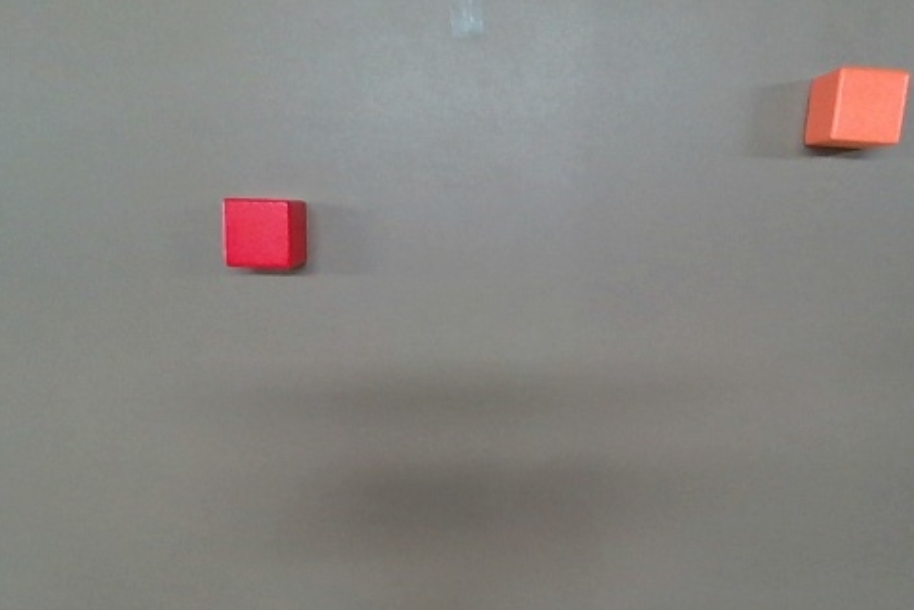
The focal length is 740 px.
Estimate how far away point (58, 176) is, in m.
0.576
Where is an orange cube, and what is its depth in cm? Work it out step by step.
Location: (859, 103)
Edge pixels: (854, 147), (860, 67)
Span in the image = sqrt((860 - 854)^2 + (147 - 67)^2) = 80 px
True span: about 5.4 cm
Distance = focal length * true span / span in the image = 740 * 5.4 / 80 = 50.0 cm
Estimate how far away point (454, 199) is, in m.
0.578
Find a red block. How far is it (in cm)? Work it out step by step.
Location: (261, 227)
Edge pixels: (223, 234), (305, 234)
Span in the image = 305 - 223 = 82 px
True span: about 5.9 cm
Distance = focal length * true span / span in the image = 740 * 5.9 / 82 = 53.2 cm
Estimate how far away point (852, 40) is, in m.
0.552
